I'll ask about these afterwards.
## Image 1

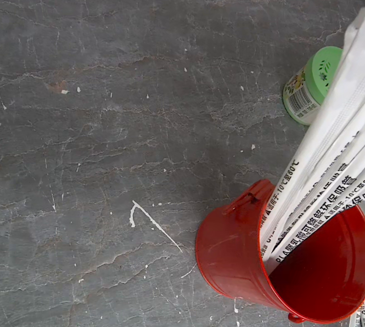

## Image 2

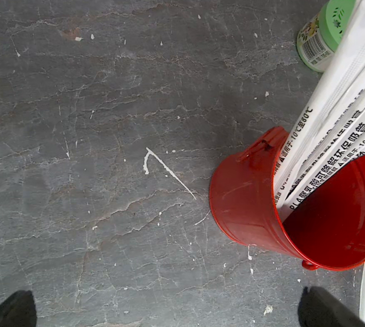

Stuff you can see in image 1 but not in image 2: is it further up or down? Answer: up
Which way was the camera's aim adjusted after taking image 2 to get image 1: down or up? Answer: up
